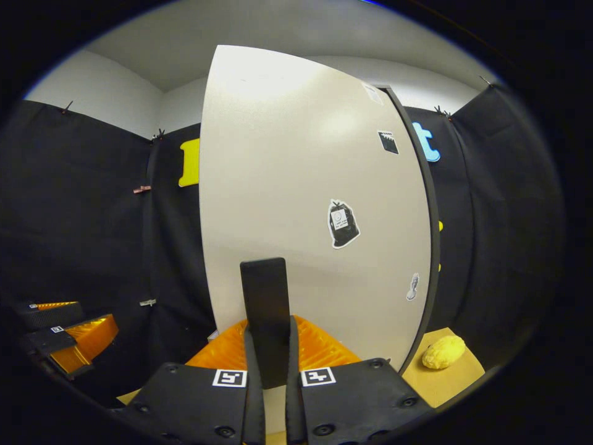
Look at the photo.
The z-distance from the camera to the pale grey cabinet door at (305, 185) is 16.4 cm.
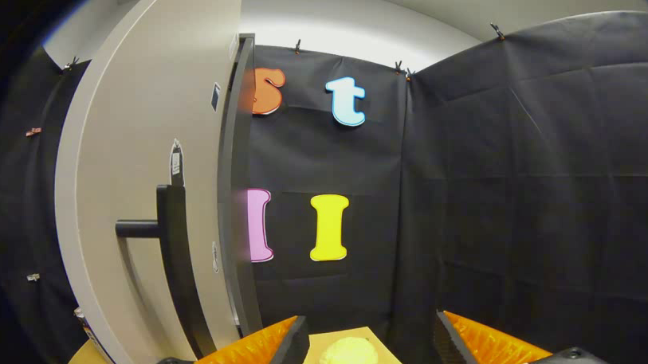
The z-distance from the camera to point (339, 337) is 71.1 cm.
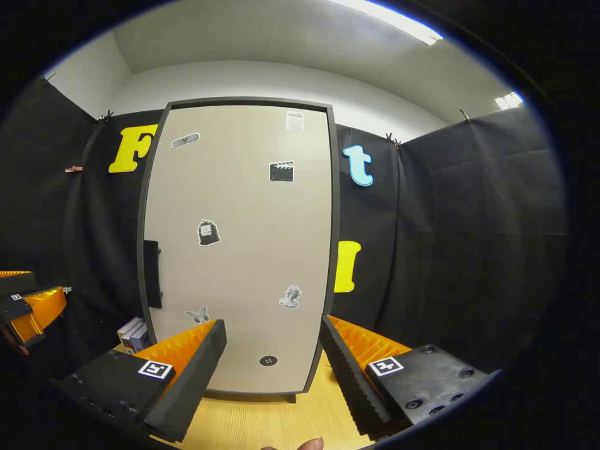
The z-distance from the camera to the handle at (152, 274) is 27.3 cm.
